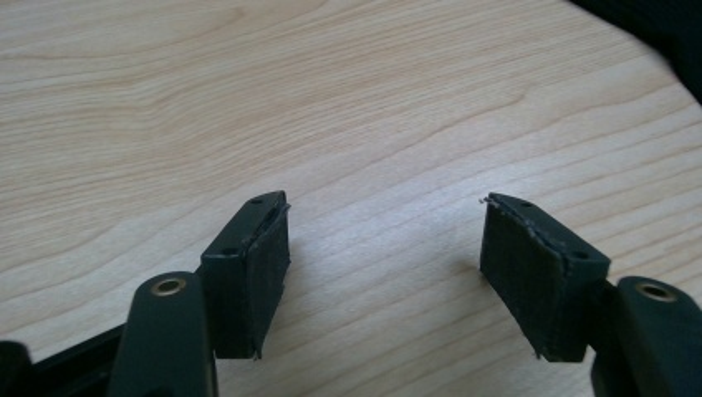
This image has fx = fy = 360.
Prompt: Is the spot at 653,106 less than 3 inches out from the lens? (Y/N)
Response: N

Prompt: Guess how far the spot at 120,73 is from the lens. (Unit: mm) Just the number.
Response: 144

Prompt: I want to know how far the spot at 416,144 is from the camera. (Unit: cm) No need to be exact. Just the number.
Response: 13

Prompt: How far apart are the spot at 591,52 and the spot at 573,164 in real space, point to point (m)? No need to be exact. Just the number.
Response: 0.07

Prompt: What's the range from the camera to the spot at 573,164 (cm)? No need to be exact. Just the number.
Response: 13

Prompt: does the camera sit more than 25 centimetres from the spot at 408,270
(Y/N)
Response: N

